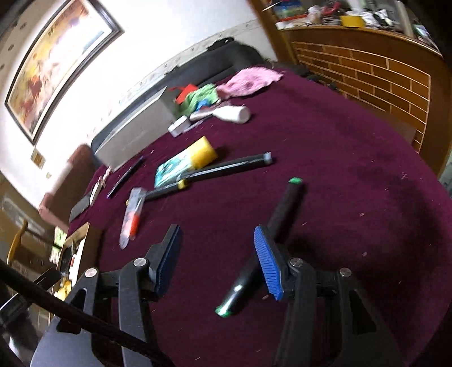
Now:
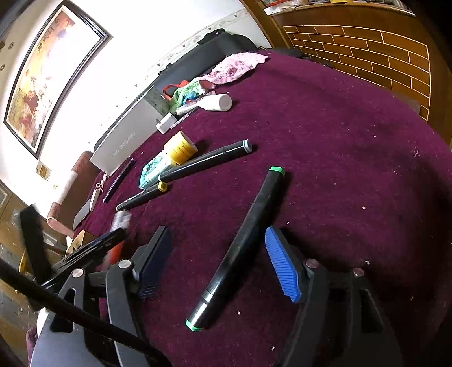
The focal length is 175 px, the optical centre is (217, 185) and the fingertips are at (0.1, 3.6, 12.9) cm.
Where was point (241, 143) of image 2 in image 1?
[264, 155]
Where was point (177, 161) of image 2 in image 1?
[198, 164]
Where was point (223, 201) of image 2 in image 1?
[244, 205]
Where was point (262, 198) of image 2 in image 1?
[285, 203]
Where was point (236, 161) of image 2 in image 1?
[256, 171]
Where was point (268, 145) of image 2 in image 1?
[286, 160]
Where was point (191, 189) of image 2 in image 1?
[212, 191]
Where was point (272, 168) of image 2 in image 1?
[291, 180]
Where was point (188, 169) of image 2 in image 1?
[210, 173]
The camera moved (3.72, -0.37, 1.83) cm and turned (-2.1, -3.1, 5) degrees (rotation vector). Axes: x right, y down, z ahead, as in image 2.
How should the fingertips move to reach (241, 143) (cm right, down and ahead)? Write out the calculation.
In image 1: (264, 155)
Lens distortion: small
Without the rotation = (264, 155) rotated by (2.1, 3.1, -5) degrees = (272, 143)
Shift in x = 272 - 241 = 31 px
Pixels from centre = 272 - 217 = 55 px
Depth = (focal length * move right - pixels from centre * move ahead) / shift = (175 * 3.72 - 55 * 1.83) / 31 = (651 - 100.65) / 31 = 550.35 / 31 = 17.8 cm
Right of the camera ~ 2.5 cm
Down from the camera ~ -4.4 cm
From the fingertips = (right, down, depth) - fingertips = (2.5, -4.4, 17.8) - (0.1, 3.6, 12.9) = (2.4, -8.0, 4.9) cm
Between the fingers? no
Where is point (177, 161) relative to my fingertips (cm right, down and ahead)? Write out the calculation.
In image 1: (198, 164)
Lens distortion: small
Without the rotation = (198, 164) rotated by (2.1, 3.1, -5) degrees = (205, 159)
Shift in x = 205 - 177 = 28 px
Pixels from centre = 205 - 217 = -12 px
Depth = (focal length * move right - pixels from centre * move ahead) / shift = (175 * 3.72 - (-12) * 1.83) / 28 = (651 - (-21.96)) / 28 = 672.96 / 28 = 24.0 cm
Right of the camera ~ -5.6 cm
Down from the camera ~ -3.4 cm
From the fingertips = (right, down, depth) - fingertips = (-5.6, -3.4, 24.0) - (0.1, 3.6, 12.9) = (-5.7, -7.0, 11.1) cm
Between the fingers? no
